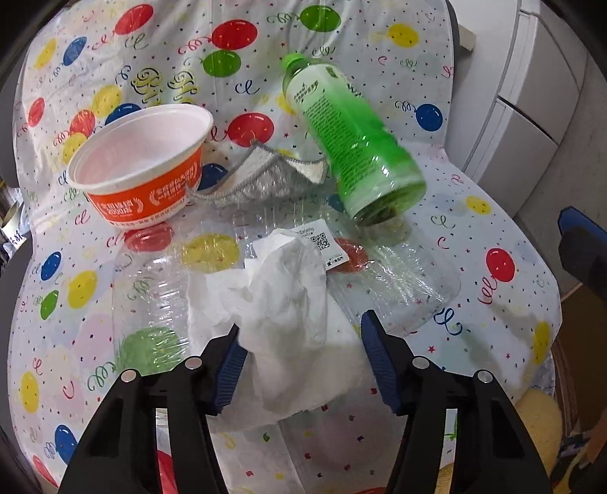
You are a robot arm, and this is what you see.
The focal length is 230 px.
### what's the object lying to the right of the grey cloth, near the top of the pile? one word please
bottle

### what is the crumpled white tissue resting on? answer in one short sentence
the tissue is resting on clear plastic packaging.

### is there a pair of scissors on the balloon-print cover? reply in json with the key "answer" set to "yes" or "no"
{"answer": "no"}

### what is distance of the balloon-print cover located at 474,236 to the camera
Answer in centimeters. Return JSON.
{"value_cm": 21.0}

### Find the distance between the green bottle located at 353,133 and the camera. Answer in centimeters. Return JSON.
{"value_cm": 15.1}

